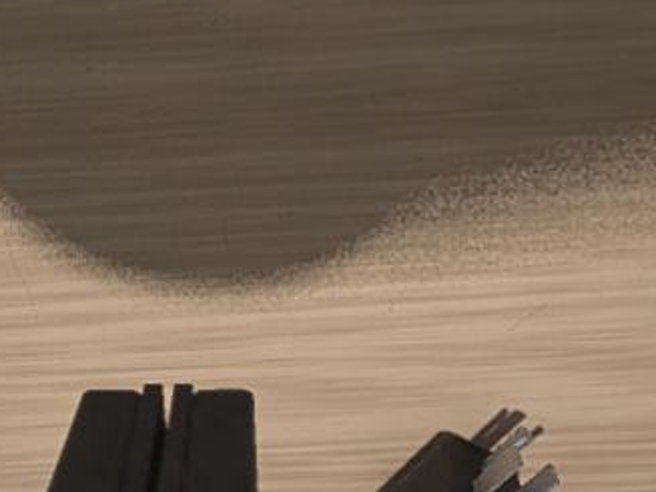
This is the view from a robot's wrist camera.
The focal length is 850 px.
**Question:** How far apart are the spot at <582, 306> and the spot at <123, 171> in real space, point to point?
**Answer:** ~12.4cm.

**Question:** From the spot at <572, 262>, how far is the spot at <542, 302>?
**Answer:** ~1.4cm.

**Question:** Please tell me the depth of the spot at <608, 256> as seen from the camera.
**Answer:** ~22.0cm.

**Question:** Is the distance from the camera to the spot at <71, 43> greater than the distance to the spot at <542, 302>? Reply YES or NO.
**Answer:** NO.

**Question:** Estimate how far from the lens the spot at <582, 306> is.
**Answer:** ~22.9cm.

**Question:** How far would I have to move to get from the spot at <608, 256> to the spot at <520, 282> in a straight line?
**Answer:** ~2.3cm.

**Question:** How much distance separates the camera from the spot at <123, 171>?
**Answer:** ~19.9cm.

